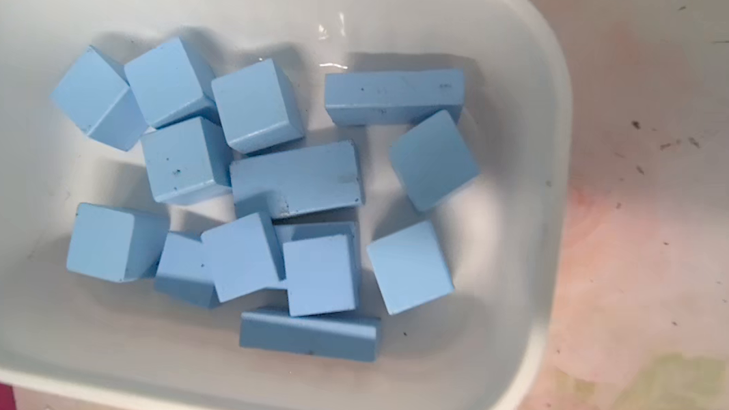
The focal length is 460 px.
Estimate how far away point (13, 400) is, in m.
0.249
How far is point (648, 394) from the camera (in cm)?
21.4
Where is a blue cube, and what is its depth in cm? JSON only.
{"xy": [91, 94], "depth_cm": 21.7}
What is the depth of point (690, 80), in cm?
21.7
